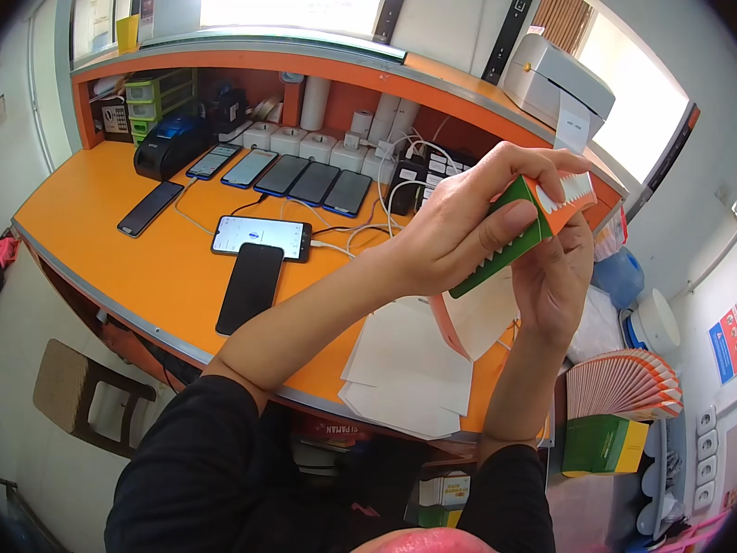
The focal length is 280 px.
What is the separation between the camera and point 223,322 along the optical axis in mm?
353

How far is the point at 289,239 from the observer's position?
463 millimetres

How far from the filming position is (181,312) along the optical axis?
0.35m

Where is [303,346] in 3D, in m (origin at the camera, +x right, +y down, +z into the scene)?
(-0.057, 0.061, 0.237)

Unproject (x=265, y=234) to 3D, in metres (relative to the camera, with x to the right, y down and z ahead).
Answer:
(-0.175, -0.071, 0.456)

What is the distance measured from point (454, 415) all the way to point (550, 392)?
0.481 feet

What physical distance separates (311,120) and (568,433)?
3.114 ft

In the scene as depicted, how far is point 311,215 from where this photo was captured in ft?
1.73

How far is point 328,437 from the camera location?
0.72m

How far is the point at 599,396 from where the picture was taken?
344mm

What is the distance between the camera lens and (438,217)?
14.6cm

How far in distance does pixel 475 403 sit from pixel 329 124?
2.427 feet

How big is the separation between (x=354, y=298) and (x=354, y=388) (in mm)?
187

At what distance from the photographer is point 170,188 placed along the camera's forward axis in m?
0.48

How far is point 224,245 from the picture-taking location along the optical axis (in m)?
0.43

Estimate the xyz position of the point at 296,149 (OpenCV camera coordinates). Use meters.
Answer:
(-0.177, -0.313, 0.629)
